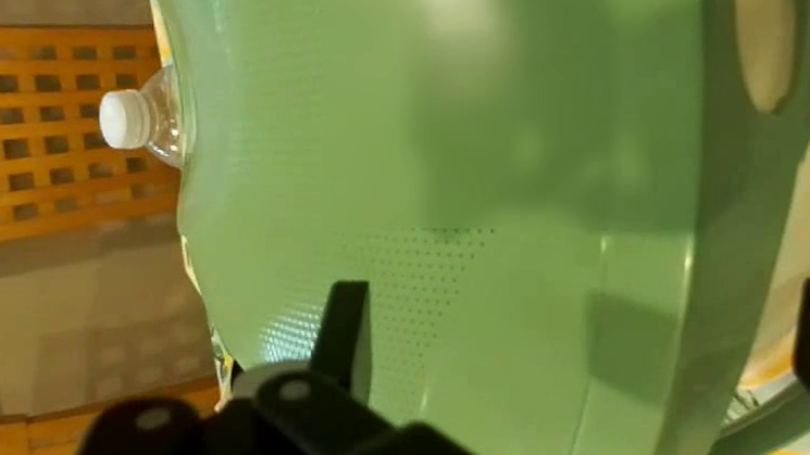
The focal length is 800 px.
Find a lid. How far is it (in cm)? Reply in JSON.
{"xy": [125, 112], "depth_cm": 38.6}
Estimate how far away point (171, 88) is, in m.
0.418
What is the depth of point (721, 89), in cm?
14.7
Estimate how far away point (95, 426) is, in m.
0.106
